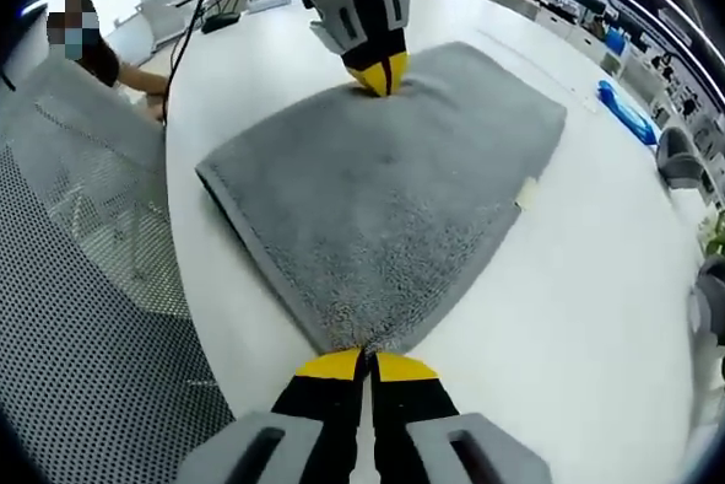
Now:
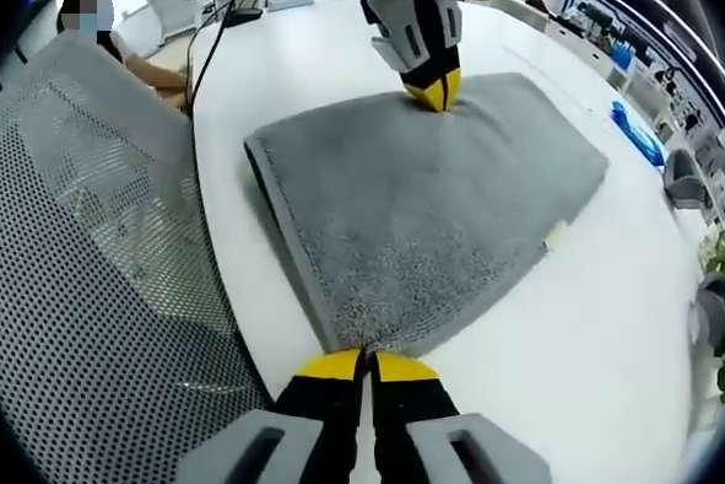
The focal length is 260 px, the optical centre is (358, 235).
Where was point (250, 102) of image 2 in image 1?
[222, 105]
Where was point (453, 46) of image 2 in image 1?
[398, 28]
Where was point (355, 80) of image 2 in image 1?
[319, 75]
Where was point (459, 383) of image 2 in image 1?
hidden
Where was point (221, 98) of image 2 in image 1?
[198, 104]
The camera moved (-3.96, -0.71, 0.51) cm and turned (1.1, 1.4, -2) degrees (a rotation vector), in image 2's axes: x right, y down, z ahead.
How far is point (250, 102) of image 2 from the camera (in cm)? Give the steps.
Same point in image 1: (222, 105)
Lens distortion: too large to triangulate
Depth: about 22.3 cm
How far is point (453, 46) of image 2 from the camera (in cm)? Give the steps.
Same point in image 1: (398, 28)
Lens distortion: too large to triangulate
Depth: about 15.5 cm
